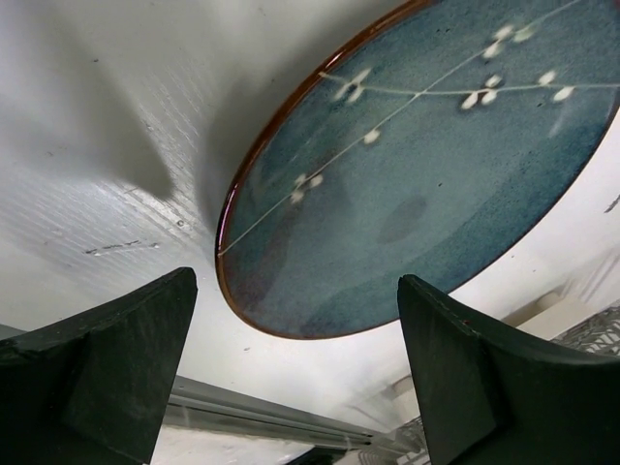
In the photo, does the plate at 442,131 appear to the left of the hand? No.
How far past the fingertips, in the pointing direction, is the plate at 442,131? 0.066 meters.
